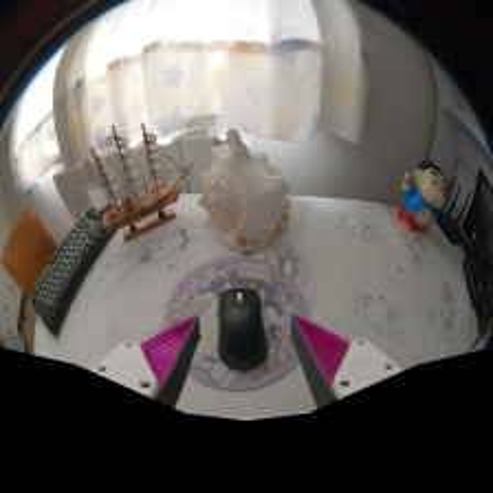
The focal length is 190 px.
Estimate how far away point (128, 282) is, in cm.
30.0
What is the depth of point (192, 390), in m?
0.199
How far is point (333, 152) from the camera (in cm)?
60.4
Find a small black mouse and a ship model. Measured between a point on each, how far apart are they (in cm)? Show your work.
Small black mouse: pixel (243, 342), depth ~ 22.2 cm
Ship model: pixel (137, 196), depth ~ 32.7 cm
Offset in the image plane ~ 30.3 cm
Depth offset = 32.7 - 22.2 = 10.5 cm
Straight-line distance = sqrt(offset in the image plane**2 + depth offset**2) = sqrt(30.3**2 + 10.5**2) = 32.1 cm
